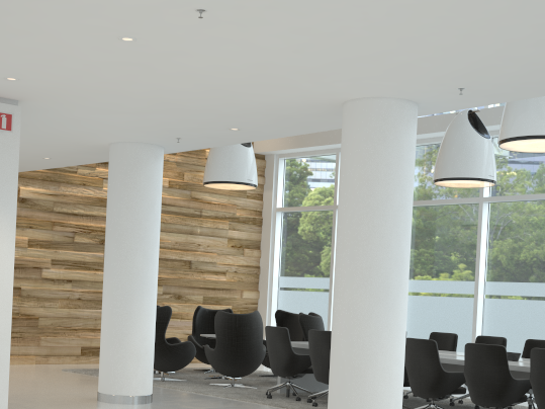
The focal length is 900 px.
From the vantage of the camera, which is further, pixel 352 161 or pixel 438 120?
pixel 438 120

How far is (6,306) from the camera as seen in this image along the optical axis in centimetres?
837

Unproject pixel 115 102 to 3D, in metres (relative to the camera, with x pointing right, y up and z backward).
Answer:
(-1.48, 0.95, -8.54)

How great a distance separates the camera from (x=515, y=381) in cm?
930

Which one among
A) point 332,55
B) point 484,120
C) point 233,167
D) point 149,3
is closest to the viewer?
point 149,3

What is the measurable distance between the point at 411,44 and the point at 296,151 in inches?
467

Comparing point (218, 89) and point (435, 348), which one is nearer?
point (218, 89)

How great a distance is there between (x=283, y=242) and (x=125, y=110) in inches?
390

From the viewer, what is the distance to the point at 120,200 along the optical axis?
418 inches

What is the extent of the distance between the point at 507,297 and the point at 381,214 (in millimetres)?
7826

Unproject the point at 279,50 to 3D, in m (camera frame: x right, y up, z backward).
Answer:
(0.05, 1.09, -6.57)

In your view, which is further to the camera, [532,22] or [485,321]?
[485,321]

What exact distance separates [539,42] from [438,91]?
60.0 inches

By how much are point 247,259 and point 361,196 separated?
34.9 ft

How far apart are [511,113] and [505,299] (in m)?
5.98

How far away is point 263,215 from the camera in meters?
18.6

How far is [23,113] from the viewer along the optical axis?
925cm

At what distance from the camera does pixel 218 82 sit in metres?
7.59

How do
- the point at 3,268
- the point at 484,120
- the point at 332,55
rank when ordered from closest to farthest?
the point at 332,55 < the point at 3,268 < the point at 484,120

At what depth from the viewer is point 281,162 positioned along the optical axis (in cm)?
1867

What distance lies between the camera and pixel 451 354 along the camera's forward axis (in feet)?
37.5

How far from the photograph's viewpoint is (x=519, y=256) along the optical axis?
1484cm

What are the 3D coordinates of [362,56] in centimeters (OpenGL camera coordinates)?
(64, 105, -665)
